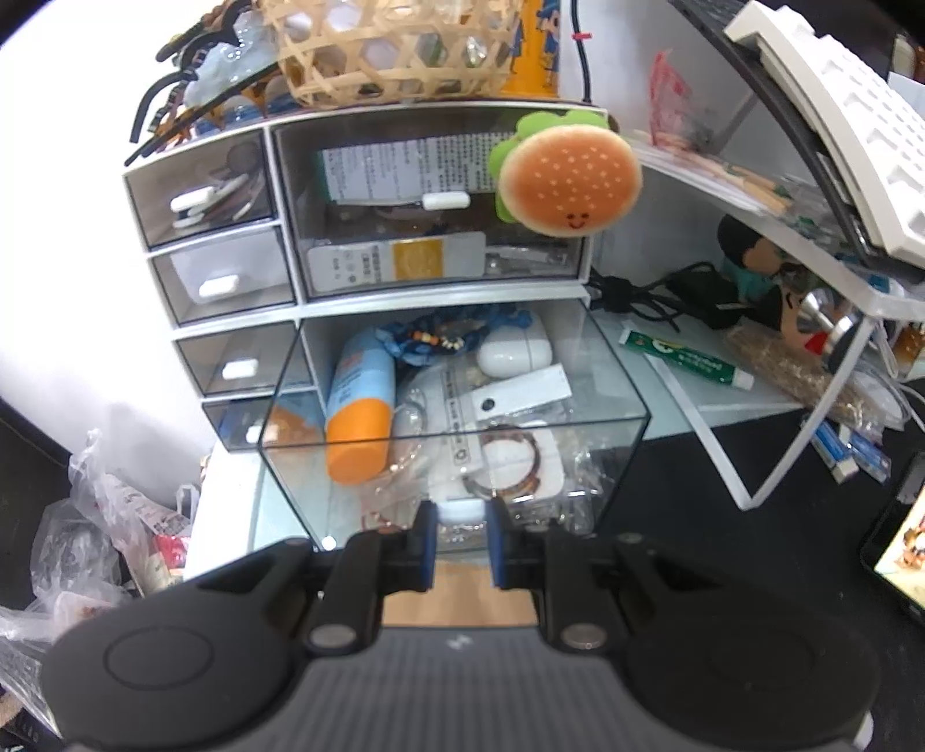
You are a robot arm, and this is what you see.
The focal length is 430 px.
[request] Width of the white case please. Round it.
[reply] 4 centimetres
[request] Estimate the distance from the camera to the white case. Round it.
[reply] 22 centimetres
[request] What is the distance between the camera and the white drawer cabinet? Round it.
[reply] 20 centimetres
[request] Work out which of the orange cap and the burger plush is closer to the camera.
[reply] the burger plush
